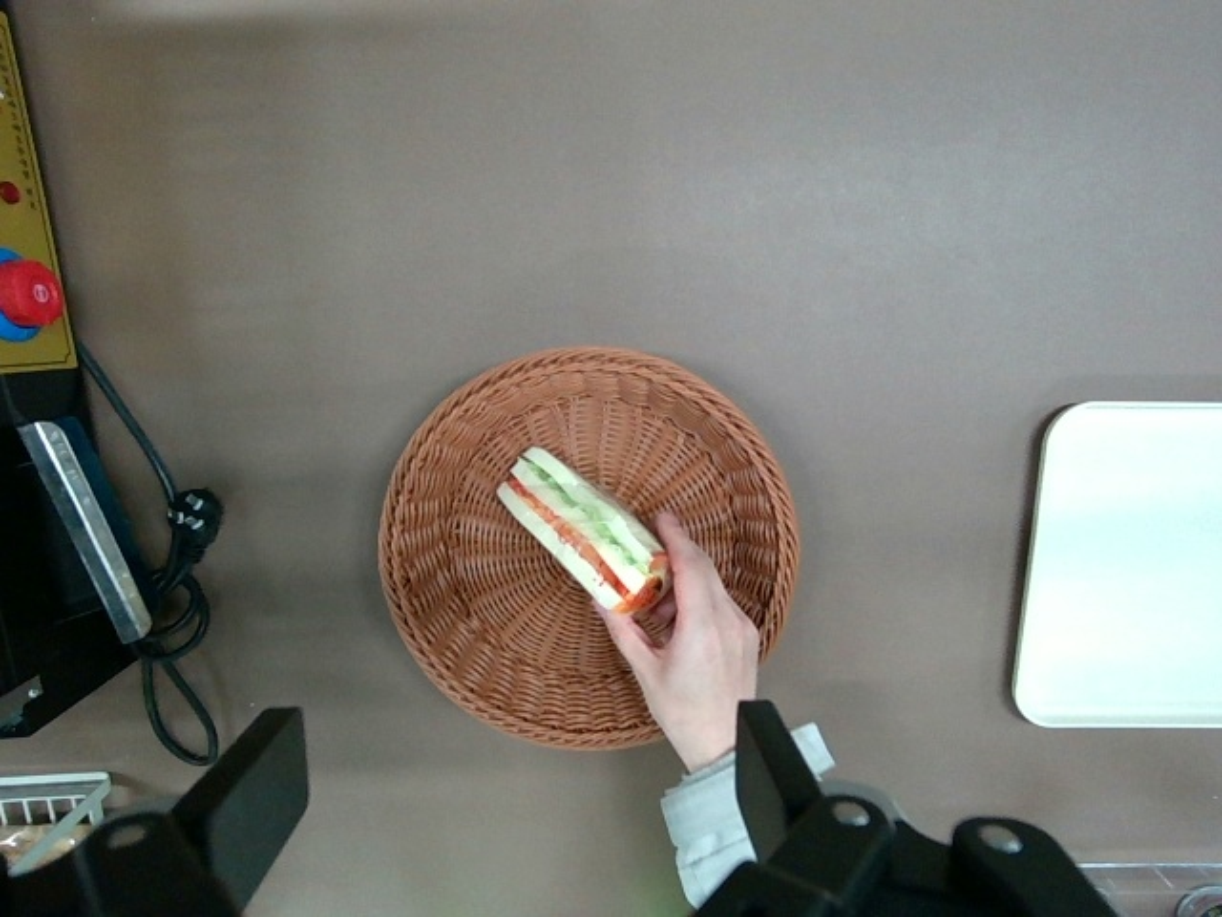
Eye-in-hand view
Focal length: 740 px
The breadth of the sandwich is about 5 cm.
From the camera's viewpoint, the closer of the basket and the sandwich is the sandwich.
